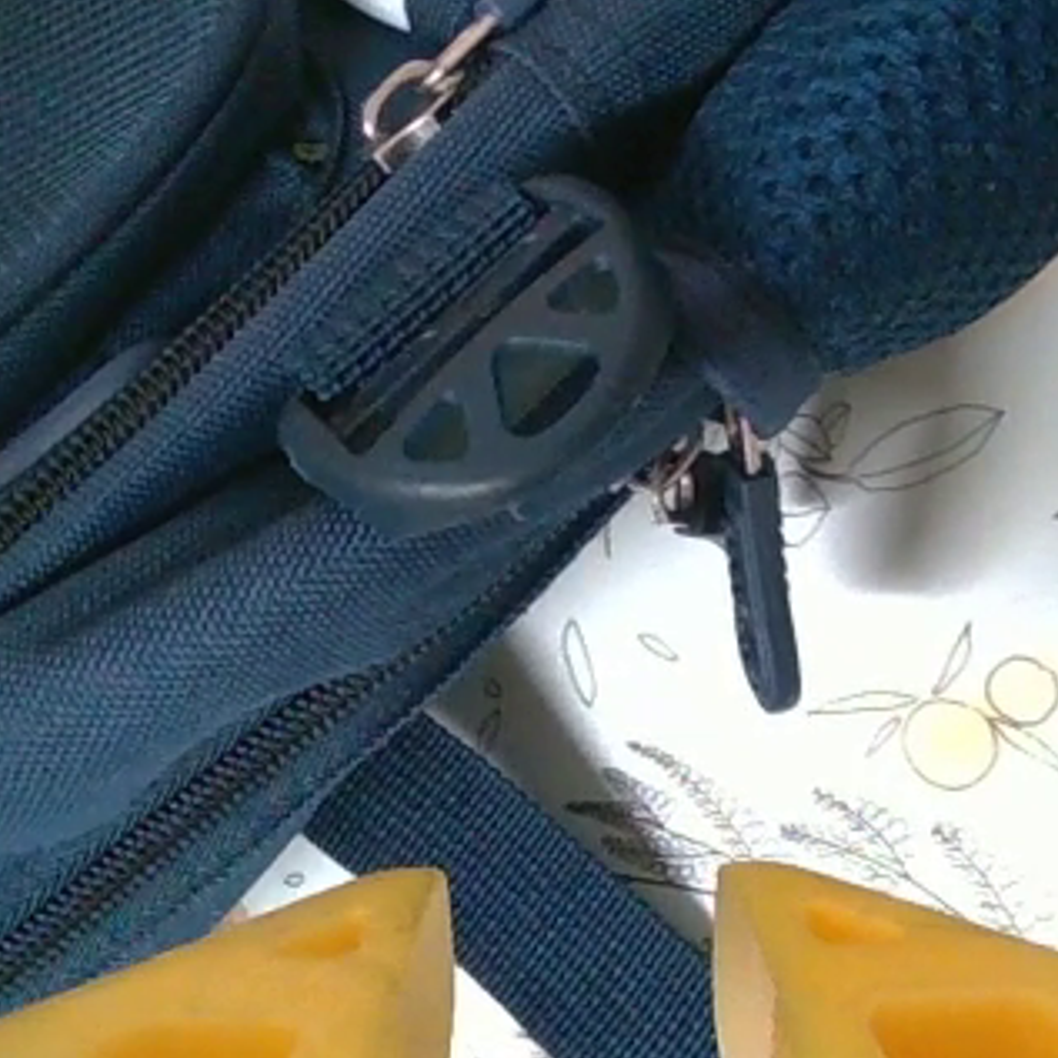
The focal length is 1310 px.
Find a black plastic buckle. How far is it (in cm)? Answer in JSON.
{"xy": [508, 388], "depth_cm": 10.8}
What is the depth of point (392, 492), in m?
0.10
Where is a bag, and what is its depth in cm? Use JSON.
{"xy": [48, 388], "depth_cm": 14.4}
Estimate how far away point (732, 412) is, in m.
0.12
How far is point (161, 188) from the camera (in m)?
0.15
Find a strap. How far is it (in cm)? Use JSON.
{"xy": [552, 932], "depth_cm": 17.2}
